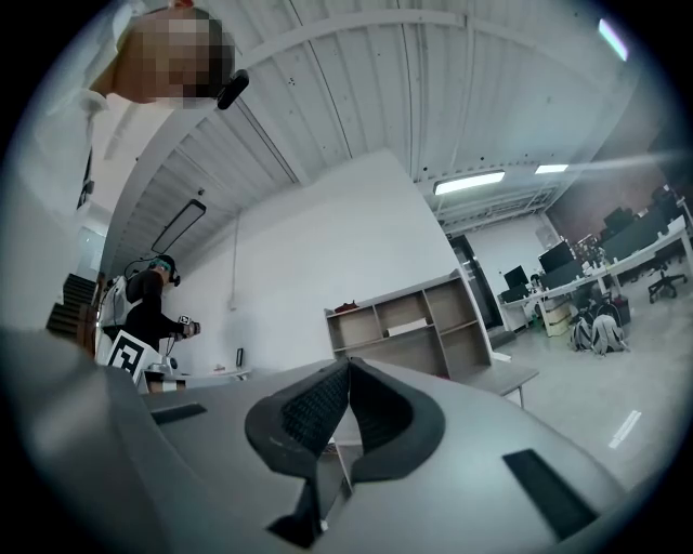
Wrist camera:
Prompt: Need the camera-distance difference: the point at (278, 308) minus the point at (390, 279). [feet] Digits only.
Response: 0.6

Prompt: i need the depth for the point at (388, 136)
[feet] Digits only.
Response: 4.6

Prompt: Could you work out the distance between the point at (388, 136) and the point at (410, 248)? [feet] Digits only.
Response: 4.4

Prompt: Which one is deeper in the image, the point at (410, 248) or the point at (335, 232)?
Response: point at (335, 232)

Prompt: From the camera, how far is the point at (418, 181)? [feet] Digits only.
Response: 6.5

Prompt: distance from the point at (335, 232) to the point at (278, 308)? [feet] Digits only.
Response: 2.6

